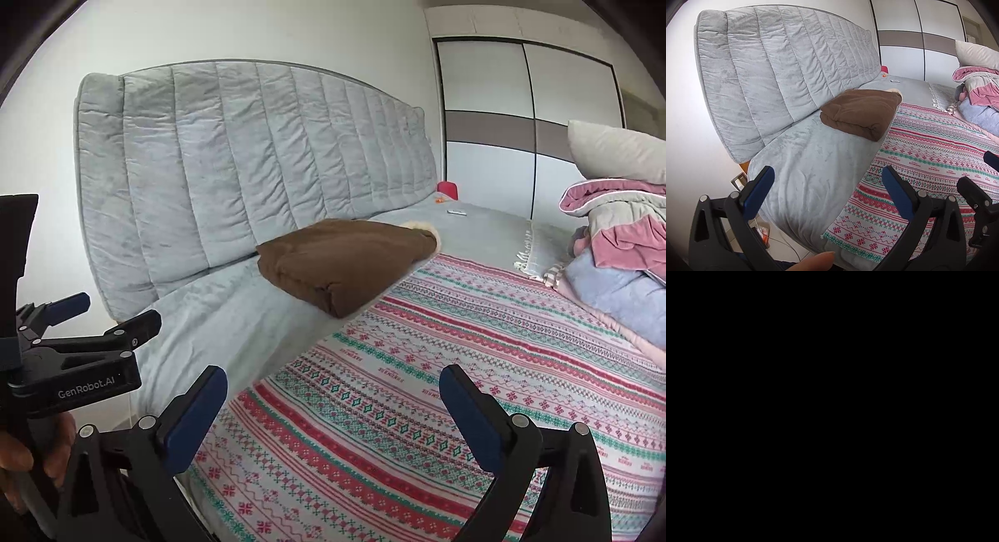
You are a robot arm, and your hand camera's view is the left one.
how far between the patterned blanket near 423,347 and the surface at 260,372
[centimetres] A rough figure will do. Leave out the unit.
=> 27
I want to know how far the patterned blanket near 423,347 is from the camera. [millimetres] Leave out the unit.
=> 402
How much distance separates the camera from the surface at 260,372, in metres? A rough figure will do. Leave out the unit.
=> 0.38
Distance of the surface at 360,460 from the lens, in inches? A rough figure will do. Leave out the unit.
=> 10
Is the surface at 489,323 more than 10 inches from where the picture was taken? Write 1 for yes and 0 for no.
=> 1
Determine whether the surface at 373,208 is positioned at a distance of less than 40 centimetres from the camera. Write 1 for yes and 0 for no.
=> 0
